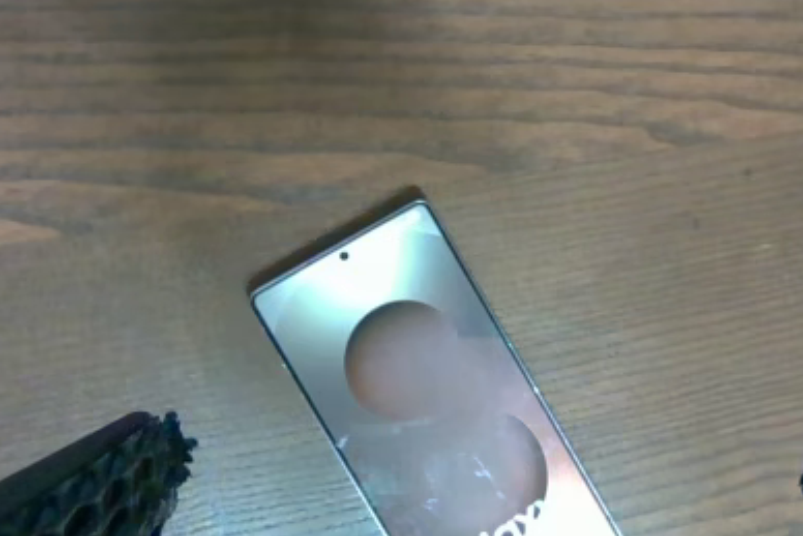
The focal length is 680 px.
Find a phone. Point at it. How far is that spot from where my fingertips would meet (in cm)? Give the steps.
Where the fingertips would meet: pixel (489, 456), depth ≈ 9.5 cm
Phone: pixel (400, 359), depth ≈ 25.6 cm
Ahead = object depth - fingertip depth = 25.6 - 9.5 = 16.1 cm
Right of the fingertips ≈ -3.5 cm
Down from the fingertips ≈ 2.0 cm
Total distance = √(ahead² + right² + down²) = √(16.1² + (-3.5)² + 2.0²) = 16.6 cm
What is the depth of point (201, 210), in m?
0.251
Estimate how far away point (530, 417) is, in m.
0.272
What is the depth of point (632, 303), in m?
0.294
